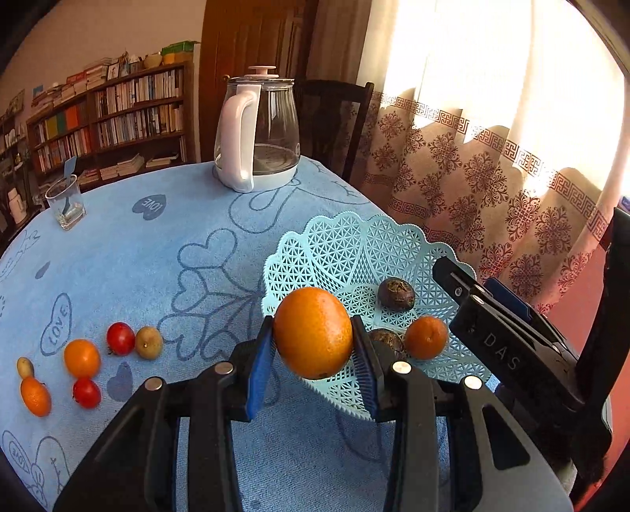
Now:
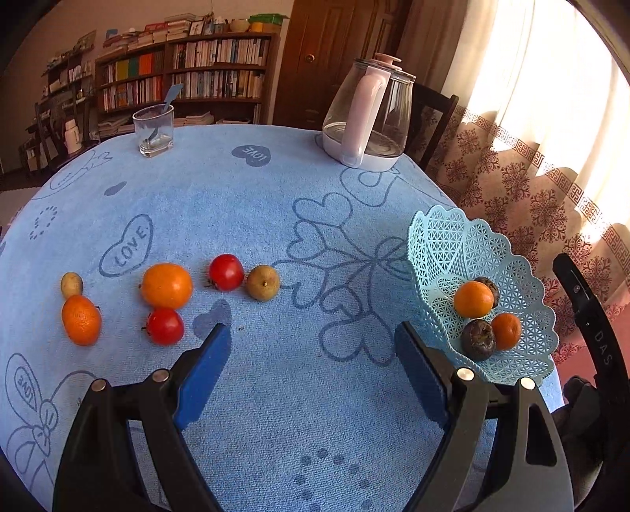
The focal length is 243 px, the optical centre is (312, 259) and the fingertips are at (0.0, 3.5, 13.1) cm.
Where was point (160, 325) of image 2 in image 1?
[82, 393]
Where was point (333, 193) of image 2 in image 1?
[218, 230]
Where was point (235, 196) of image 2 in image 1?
[131, 257]
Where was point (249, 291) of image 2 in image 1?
[139, 352]
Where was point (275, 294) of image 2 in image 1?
[161, 351]
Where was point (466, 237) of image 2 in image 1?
[367, 239]
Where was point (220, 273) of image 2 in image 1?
[115, 340]
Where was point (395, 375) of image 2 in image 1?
[283, 413]
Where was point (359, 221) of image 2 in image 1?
[243, 254]
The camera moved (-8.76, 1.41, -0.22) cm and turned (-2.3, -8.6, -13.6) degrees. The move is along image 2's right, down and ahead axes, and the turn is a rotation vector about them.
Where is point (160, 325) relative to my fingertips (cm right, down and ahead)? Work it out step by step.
Same point in image 1: (82, 393)
Lens distortion: too large to triangulate
Depth ≈ 13.5 cm
Right of the camera ≈ -10.2 cm
Down from the camera ≈ 4.4 cm
Offset = (right, down, depth) − fingertips = (-10.2, 4.4, 13.5) − (0.0, 3.5, 13.1) = (-10.2, 0.9, 0.4) cm
Between the fingers? no
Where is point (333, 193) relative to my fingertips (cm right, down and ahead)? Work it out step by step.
Same point in image 1: (218, 230)
Lens distortion: too large to triangulate
Depth ≈ 30.4 cm
Right of the camera ≈ 2.7 cm
Down from the camera ≈ -8.5 cm
Offset = (right, down, depth) − fingertips = (2.7, -8.5, 30.4) − (0.0, 3.5, 13.1) = (2.7, -12.0, 17.3) cm
Between the fingers? no
